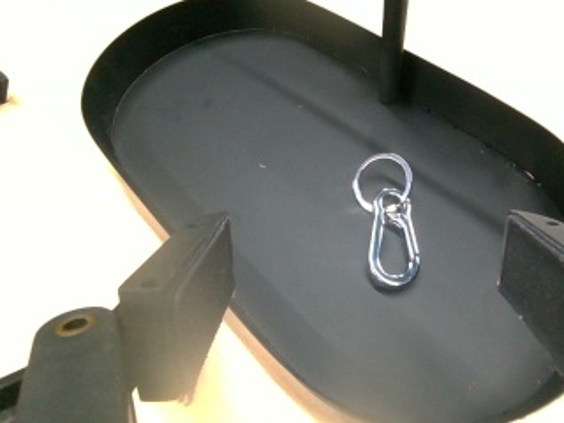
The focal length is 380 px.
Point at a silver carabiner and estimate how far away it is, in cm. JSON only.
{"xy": [392, 215], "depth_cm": 18.5}
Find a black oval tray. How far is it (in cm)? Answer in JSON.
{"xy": [238, 118], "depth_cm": 23.2}
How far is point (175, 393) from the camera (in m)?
0.068
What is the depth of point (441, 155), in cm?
20.5
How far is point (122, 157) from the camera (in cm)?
22.2
